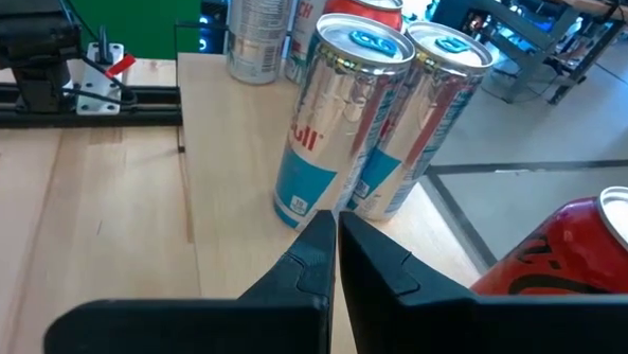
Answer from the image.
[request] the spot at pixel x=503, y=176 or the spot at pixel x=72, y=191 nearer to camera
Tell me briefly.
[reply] Should be the spot at pixel x=72, y=191.
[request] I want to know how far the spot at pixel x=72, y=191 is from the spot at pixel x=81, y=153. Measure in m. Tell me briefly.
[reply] approx 0.06 metres
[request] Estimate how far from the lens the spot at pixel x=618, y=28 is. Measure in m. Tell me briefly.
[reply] Looks like 2.58 metres.
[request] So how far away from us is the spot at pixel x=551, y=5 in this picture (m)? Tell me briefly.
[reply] About 2.72 metres.
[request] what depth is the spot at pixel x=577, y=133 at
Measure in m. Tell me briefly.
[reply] Its depth is about 2.76 metres.
